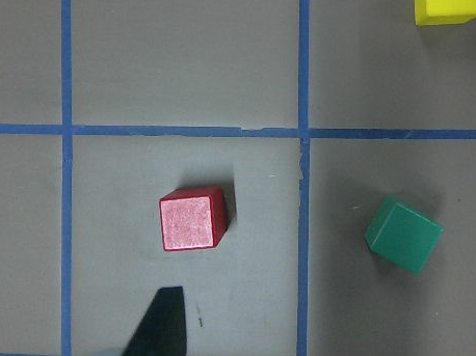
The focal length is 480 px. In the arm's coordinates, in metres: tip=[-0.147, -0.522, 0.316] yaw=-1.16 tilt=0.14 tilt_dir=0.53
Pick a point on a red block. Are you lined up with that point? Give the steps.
Red block: pixel (194, 218)
Going straight down, the gripper lands at: (311, 186)
Error right in the image ≈ -0.106 m
Error up in the image ≈ -0.020 m
Image right, in the arm's axes = (cos(yaw), sin(yaw)) = (cos(-1.16), sin(-1.16)) = (0.399, -0.917)
Image up, in the arm's axes = (-sin(yaw), cos(yaw)) = (0.917, 0.399)
Move = error right × image right + error up × image up = -0.106 × (0.399, -0.917) + (-0.020) × (0.917, 0.399) = (-0.061, 0.089) m
Goal = tip + move = (-0.147, -0.522) + (-0.061, 0.089) = (-0.208, -0.433) m
Length of the move = √((-0.061)² + 0.089²) = 0.108 m
Lined up (within 0.02 m)? 0.108 ≥ 0.02, so no
